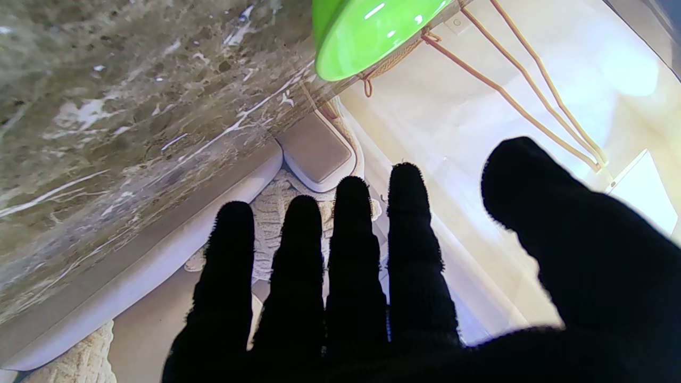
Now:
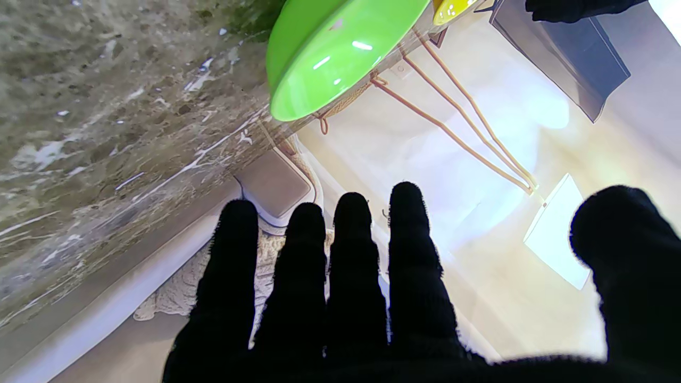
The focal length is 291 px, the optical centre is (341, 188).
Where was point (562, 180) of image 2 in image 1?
[637, 157]
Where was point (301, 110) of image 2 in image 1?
[349, 69]
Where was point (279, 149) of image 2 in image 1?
[321, 112]
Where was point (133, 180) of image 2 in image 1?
[178, 141]
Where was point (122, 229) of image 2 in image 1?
[171, 187]
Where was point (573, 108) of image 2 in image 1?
[663, 72]
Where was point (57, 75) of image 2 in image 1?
[86, 23]
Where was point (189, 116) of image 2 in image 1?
[229, 74]
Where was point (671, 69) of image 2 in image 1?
out of view
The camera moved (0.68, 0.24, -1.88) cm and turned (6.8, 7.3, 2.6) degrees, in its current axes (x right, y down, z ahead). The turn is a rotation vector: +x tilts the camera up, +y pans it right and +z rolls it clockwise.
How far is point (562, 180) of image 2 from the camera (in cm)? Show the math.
In image 1: (637, 157)
Lens distortion: small
Corrected for the turn = (637, 157) rotated by (-6.8, -7.3, -2.6) degrees = (567, 182)
Shift in x = 567 - 562 = 5 px, too small to triangulate
Depth ≈ 69.3 cm
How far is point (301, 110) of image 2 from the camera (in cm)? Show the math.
In image 1: (349, 69)
Lens distortion: small
Corrected for the turn = (349, 69) rotated by (-6.8, -7.3, -2.6) degrees = (308, 108)
Shift in x = 308 - 301 = 7 px, too small to triangulate
Depth ≈ 24.6 cm
